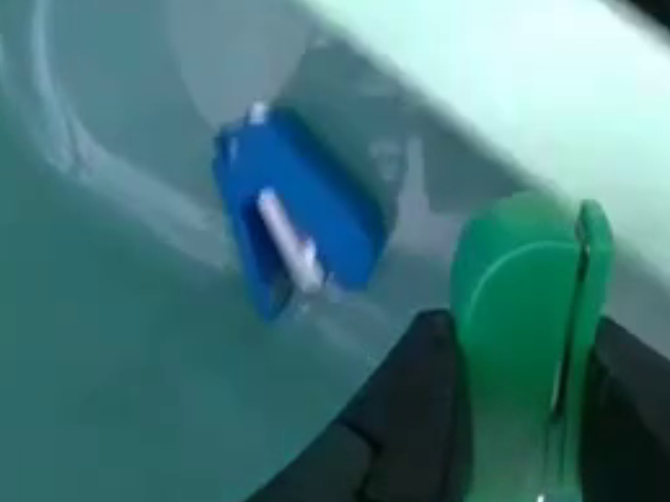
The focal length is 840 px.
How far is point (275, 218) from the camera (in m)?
0.16
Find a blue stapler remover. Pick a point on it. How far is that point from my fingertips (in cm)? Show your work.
Where the fingertips would meet: at (513, 343), depth ≈ 11.0 cm
Blue stapler remover: at (306, 223), depth ≈ 16.2 cm
Forward = object depth - fingertip depth = 16.2 - 11.0 = 5.2 cm
Right of the fingertips ≈ -3.5 cm
Down from the fingertips ≈ -1.4 cm
Distance = sqrt(forward^2 + right^2 + down^2) = sqrt(5.2^2 + (-3.5)^2 + (-1.4)^2) = 6.4 cm
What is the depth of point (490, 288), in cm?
8.9
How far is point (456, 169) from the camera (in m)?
0.17
